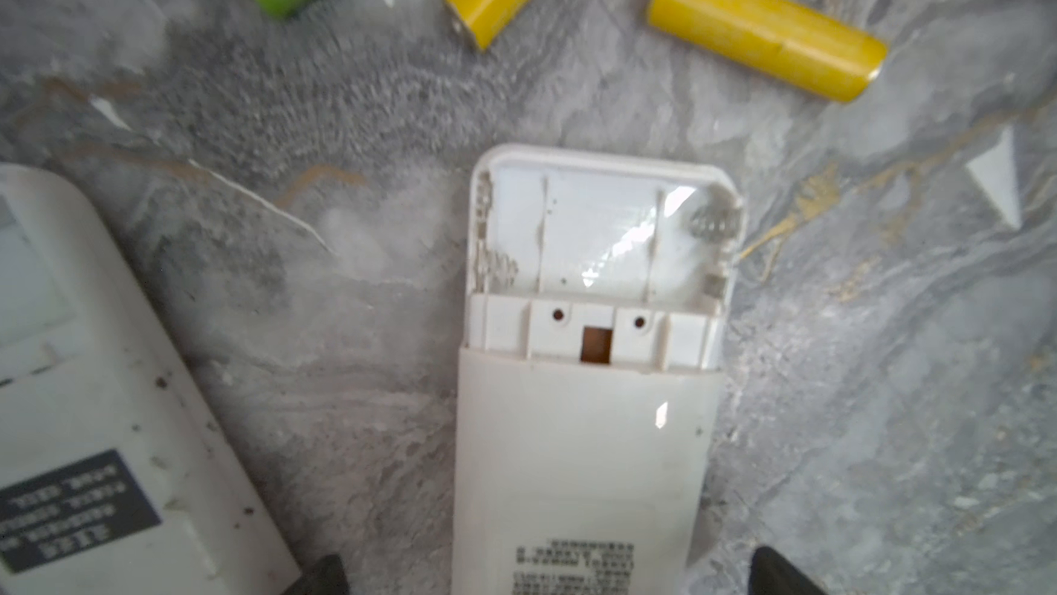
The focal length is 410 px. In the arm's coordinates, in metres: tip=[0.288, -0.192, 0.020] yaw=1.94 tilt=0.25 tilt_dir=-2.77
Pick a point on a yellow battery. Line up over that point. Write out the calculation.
Yellow battery: at (709, 9)
Going straight down, the gripper lands at: (542, 577)
Error right in the picture: about 0.030 m
Error up in the picture: about 0.107 m
Picture right, in the arm's axes = (cos(yaw), sin(yaw)) = (cos(1.94), sin(1.94)) = (-0.361, 0.933)
Picture up, in the arm's axes = (-sin(yaw), cos(yaw)) = (-0.933, -0.361)
Move = error right * picture right + error up * picture up = 0.030 * (-0.361, 0.933) + 0.107 * (-0.933, -0.361) = (-0.111, -0.011) m
Goal = tip + move = (0.288, -0.192) + (-0.111, -0.011) = (0.177, -0.203) m
Length of the move = sqrt((-0.111)^2 + (-0.011)^2) = 0.112 m
Lined up already (within 0.02 m)? 0.112 >= 0.02, so no
